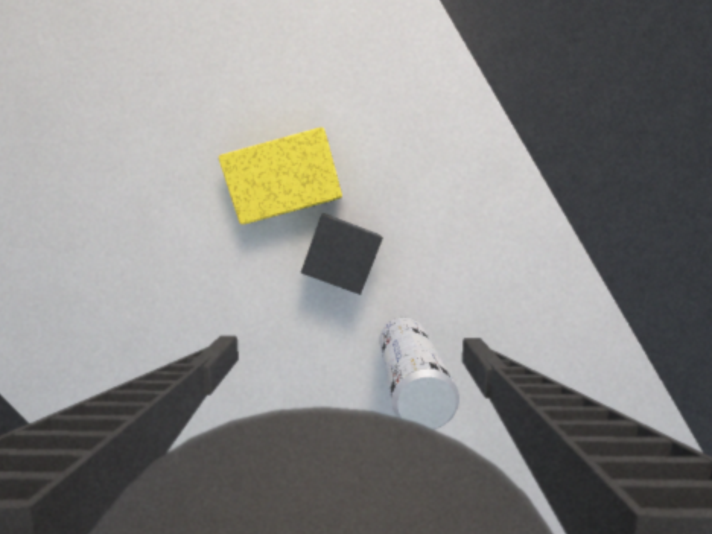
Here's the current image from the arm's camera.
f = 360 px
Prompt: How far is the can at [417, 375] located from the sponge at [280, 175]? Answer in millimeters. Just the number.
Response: 220

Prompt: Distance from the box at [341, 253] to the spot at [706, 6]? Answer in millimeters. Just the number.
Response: 1473

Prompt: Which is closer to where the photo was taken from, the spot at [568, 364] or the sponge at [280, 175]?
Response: sponge at [280, 175]

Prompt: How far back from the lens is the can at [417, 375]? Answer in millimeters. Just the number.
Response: 273

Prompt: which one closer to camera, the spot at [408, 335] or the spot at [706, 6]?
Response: spot at [408, 335]

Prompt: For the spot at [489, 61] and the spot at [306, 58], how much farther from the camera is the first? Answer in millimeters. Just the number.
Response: 734

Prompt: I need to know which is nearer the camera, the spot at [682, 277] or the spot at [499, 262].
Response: spot at [499, 262]

